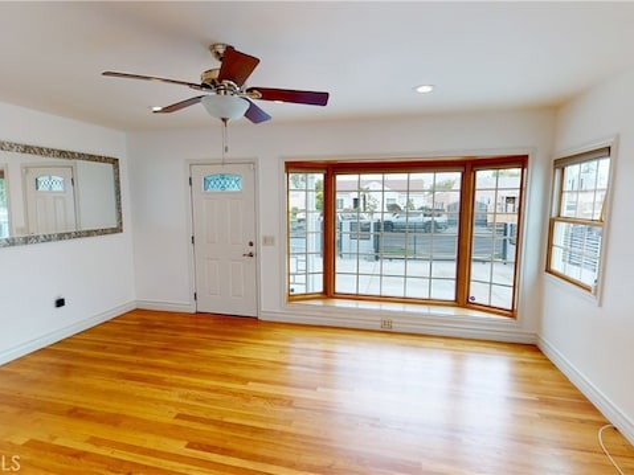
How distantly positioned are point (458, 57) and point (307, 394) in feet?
8.45

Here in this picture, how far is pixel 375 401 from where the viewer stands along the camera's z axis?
2.61 meters

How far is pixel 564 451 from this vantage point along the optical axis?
6.88 ft

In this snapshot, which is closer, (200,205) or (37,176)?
(37,176)

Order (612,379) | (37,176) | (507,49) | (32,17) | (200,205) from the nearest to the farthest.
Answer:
(32,17)
(507,49)
(612,379)
(37,176)
(200,205)

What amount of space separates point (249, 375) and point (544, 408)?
7.49ft

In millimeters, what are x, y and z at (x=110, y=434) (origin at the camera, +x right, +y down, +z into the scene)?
(-1330, 1271, 2256)

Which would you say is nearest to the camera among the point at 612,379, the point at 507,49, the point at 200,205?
the point at 507,49

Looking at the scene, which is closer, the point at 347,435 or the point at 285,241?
the point at 347,435

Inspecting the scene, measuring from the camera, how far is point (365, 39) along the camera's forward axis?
192cm

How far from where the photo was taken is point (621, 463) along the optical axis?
2020mm

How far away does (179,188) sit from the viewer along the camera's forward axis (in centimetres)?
449

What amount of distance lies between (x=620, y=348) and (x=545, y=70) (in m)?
1.95

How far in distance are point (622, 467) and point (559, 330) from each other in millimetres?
1382

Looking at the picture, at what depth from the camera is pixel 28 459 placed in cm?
204

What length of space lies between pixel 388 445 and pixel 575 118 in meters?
3.01

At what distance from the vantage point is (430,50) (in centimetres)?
207

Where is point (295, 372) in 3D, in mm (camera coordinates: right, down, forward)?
(-184, 1184, 3070)

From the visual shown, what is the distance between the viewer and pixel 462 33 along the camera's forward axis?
1.86 m

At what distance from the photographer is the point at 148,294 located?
4778 mm

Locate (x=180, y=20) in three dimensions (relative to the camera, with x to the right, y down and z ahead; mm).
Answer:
(-671, -1069, 1726)

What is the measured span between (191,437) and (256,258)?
93.2 inches

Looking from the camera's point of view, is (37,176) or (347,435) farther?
(37,176)
